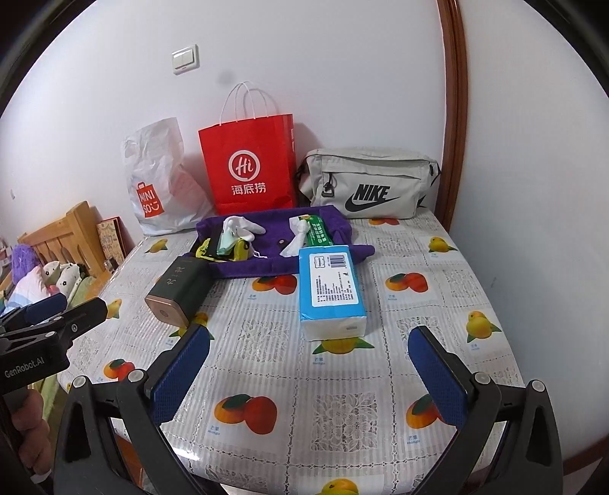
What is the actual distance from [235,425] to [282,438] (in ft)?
0.199

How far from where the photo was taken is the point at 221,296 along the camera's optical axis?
1.357 ft

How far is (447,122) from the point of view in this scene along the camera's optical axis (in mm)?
549

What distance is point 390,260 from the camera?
0.464 meters

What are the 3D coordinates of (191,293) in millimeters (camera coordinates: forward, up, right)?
(359, -59, -201)

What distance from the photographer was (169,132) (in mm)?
446

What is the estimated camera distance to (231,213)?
2.091 feet

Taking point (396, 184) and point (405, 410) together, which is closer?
point (405, 410)

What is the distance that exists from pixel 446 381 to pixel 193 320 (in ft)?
1.298

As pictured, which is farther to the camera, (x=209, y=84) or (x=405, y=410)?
(x=209, y=84)

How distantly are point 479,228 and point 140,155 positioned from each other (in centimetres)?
94.4

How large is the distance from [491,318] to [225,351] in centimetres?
45.3

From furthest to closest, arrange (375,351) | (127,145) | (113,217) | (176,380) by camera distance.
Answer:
(113,217) → (127,145) → (375,351) → (176,380)

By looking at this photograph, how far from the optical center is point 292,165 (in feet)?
1.930

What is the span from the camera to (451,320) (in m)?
0.333

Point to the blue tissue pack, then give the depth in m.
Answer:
[329,293], 0.327 m

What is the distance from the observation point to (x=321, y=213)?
55.2cm

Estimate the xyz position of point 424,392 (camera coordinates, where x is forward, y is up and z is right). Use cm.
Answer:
(24.6, -17.6, 15.2)
